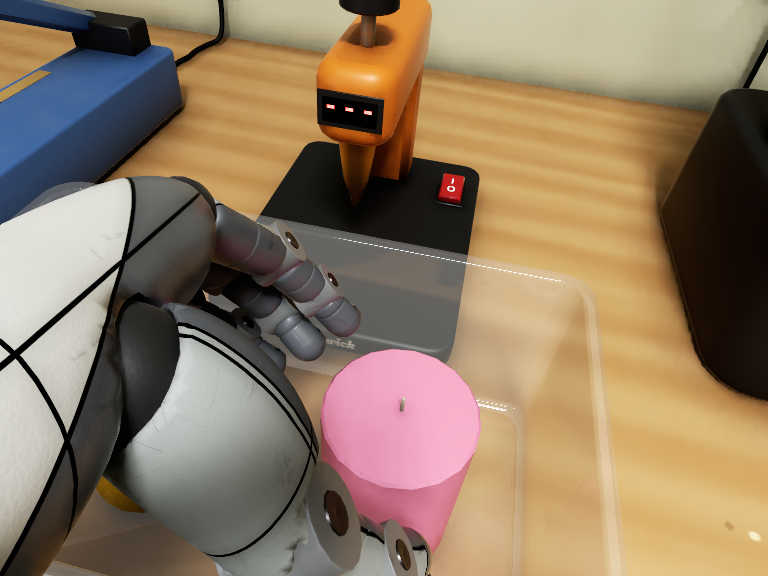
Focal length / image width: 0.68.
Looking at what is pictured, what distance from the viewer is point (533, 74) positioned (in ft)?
2.122

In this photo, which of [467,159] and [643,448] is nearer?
[643,448]

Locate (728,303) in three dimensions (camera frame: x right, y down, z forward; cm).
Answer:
(21.2, 1.0, 32.5)

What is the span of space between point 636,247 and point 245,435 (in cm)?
41.9

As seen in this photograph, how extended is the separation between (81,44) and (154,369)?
0.532m

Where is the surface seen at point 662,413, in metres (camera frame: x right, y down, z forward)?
(0.167, 0.075, 0.317)

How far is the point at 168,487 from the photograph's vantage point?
82mm

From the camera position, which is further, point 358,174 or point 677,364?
point 677,364

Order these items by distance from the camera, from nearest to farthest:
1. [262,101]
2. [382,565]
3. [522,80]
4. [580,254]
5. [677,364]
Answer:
[382,565] → [677,364] → [580,254] → [262,101] → [522,80]

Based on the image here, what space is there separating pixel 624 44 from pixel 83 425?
2.260ft

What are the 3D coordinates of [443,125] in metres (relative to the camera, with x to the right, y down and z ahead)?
(0.063, -0.172, 0.560)

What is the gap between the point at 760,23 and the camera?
1.846ft

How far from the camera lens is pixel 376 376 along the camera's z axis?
207 mm

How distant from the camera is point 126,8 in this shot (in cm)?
70.0

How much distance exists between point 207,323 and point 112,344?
1.7 cm

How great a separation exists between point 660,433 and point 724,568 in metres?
0.073

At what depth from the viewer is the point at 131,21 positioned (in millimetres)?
480

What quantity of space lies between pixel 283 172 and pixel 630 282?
0.303m

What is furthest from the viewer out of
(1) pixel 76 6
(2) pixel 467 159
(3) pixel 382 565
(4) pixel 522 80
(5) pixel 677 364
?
(1) pixel 76 6

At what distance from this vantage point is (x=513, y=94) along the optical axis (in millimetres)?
628

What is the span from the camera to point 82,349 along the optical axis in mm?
68

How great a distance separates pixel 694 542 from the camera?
0.263m

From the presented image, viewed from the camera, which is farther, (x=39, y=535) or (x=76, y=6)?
(x=76, y=6)
